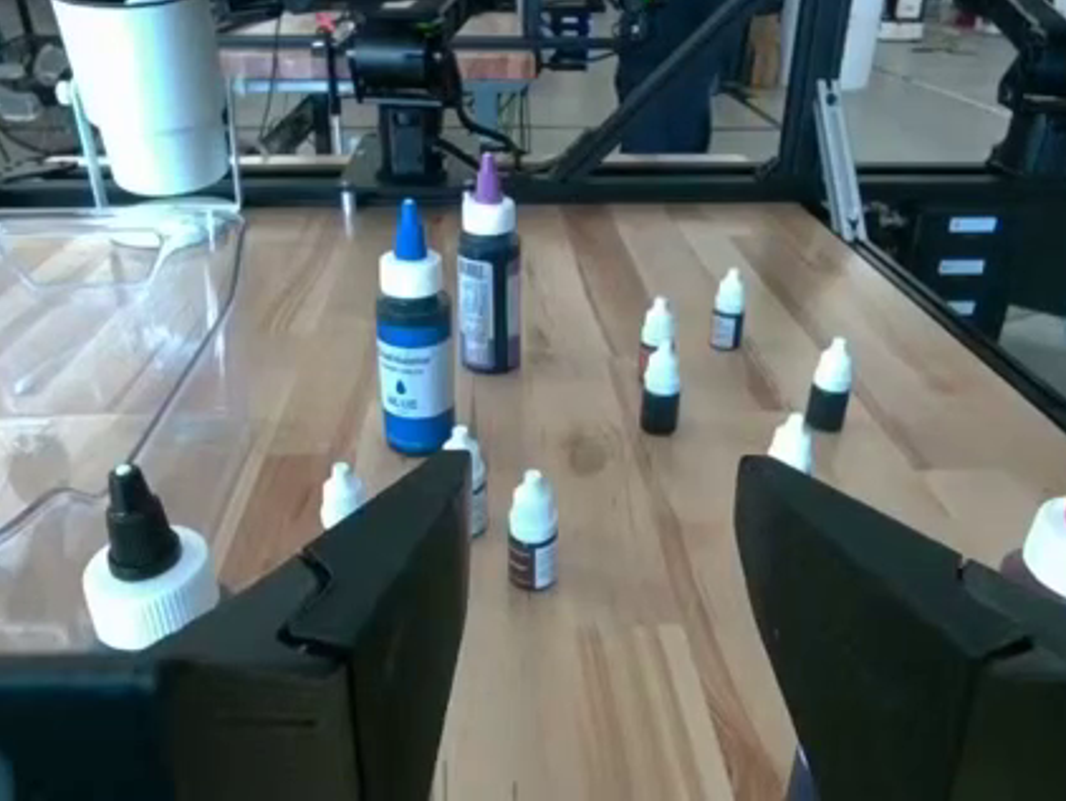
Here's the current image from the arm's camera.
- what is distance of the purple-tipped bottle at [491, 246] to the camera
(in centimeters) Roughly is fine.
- 43 centimeters
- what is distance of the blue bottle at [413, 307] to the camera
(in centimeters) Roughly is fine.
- 36 centimeters
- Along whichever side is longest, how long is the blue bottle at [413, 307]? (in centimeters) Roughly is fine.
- 12 centimeters
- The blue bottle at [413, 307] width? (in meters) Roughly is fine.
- 0.03 meters
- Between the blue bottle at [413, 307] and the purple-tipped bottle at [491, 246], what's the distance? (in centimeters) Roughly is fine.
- 9 centimeters
